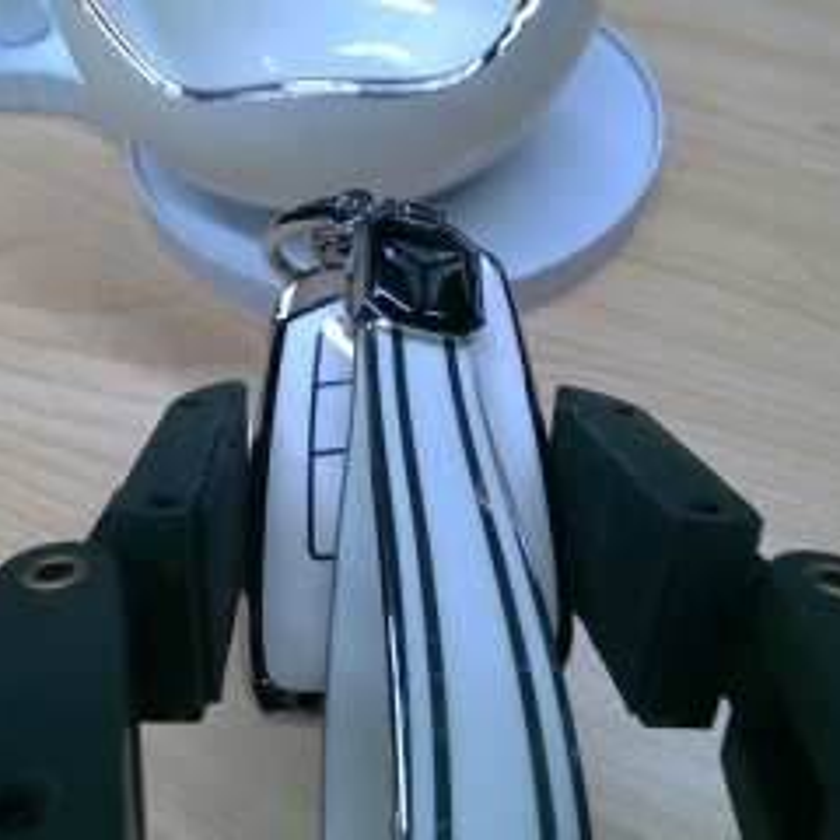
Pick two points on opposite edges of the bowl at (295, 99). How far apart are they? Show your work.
Real size: about 10.3 cm
Opposite edges: (103, 105), (544, 105)
Apparent size = 544 - 103 = 441 px
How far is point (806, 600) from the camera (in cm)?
6.5
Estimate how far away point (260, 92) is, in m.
0.15
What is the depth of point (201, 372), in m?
0.21
